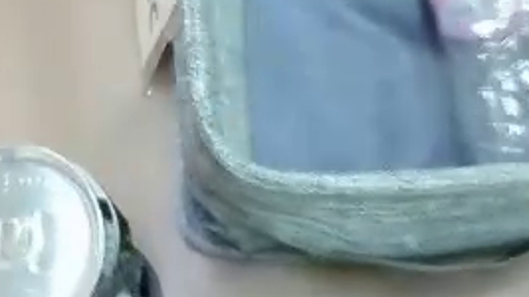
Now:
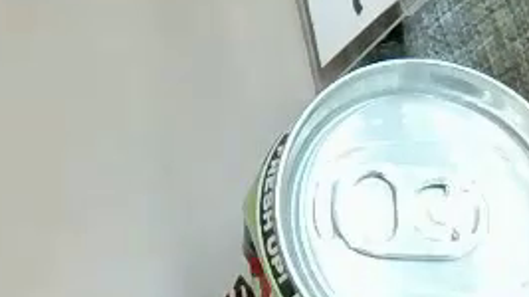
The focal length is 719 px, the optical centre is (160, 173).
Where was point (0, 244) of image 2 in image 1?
out of view
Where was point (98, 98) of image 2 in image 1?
out of view
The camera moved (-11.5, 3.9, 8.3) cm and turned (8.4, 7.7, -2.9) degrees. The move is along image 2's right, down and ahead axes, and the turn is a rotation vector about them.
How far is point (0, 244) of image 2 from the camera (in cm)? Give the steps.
In image 1: out of view, so can't triangulate
Depth by eye ~ 23.6 cm
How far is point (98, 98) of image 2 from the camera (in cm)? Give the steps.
In image 1: out of view, so can't triangulate
Depth by eye ~ 26.0 cm
